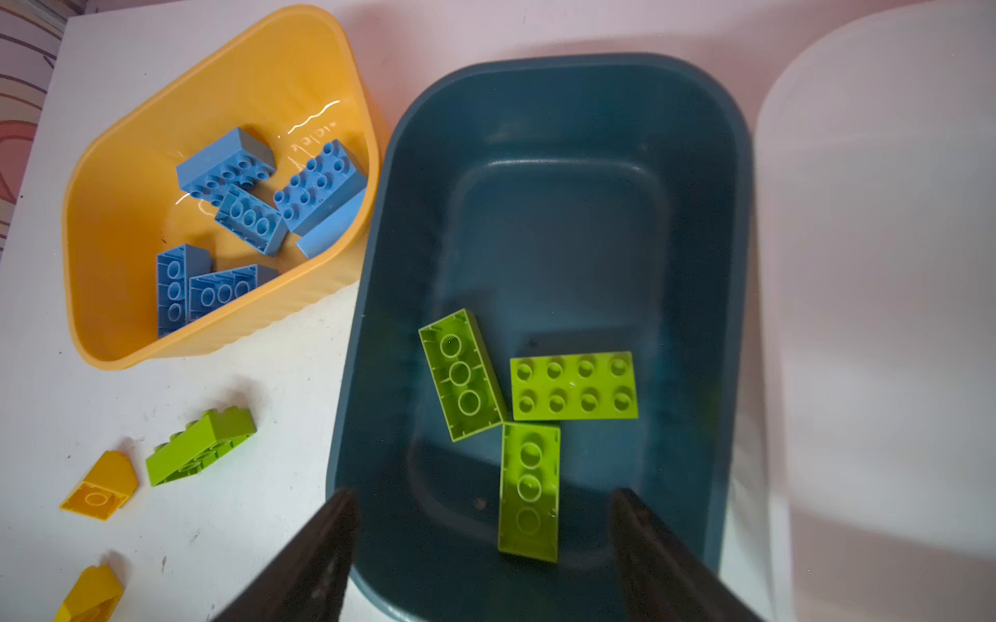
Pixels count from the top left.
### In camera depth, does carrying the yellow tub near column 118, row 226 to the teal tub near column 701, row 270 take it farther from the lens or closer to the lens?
Closer

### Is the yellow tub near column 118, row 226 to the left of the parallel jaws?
Yes

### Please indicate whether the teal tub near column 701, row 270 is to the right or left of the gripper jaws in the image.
Right

